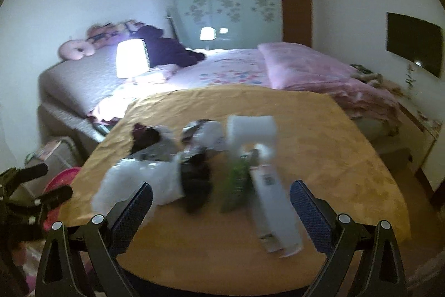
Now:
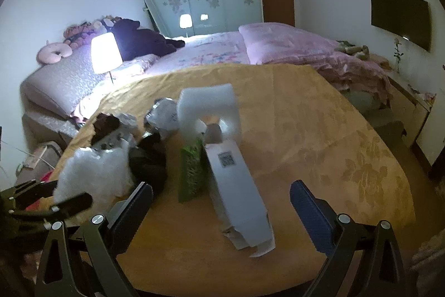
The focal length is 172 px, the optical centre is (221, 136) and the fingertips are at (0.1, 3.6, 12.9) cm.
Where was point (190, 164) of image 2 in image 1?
[237, 182]
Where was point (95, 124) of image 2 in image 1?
[133, 133]
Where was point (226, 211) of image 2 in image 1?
[267, 221]
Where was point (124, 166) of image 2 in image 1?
[173, 179]
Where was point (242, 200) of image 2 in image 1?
[281, 212]
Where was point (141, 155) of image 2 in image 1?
[191, 170]
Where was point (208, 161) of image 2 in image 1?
[252, 180]
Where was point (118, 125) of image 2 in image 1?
[159, 138]
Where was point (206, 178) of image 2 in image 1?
[247, 194]
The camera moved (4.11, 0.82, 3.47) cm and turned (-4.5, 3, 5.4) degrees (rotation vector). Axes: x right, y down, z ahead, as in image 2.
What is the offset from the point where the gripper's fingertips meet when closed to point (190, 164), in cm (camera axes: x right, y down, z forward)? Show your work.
Match in image 1: (237, 182)
Lens distortion: small
Without the rotation = (237, 182) rotated by (4.5, -3, -5.4) degrees = (231, 166)
Disparity in x = 231 − 190 = 41 px
Pixels from centre = 231 − 221 = 10 px
Depth = (focal length × move right − pixels from centre × move ahead) ÷ disparity = (172 × 4.11 − 10 × 3.47) ÷ 41 = (706.92 − 34.7) ÷ 41 = 672.22 ÷ 41 = 16.4 cm
Right of the camera = (x − centre x) × depth ÷ focal length = (190 − 221) × 16.4 ÷ 172 = -3.0 cm
Down from the camera = (y − centre y) × depth ÷ focal length = (164 − 136) × 16.4 ÷ 172 = 2.7 cm
Offset = (right, down, depth) − fingertips = (-3.0, 2.7, 16.4) − (0.1, 3.6, 12.9) = (-3.1, -0.9, 3.5) cm
Between the fingers? no
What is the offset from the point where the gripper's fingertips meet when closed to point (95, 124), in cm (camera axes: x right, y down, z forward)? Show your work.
Match in image 1: (133, 133)
Lens distortion: too large to triangulate
Estimated depth ≈ 22.1 cm
Right of the camera ≈ -20.3 cm
Down from the camera ≈ -1.9 cm
Offset = (right, down, depth) − fingertips = (-20.3, -1.9, 22.1) − (0.1, 3.6, 12.9) = (-20.4, -5.5, 9.2) cm
Between the fingers? no
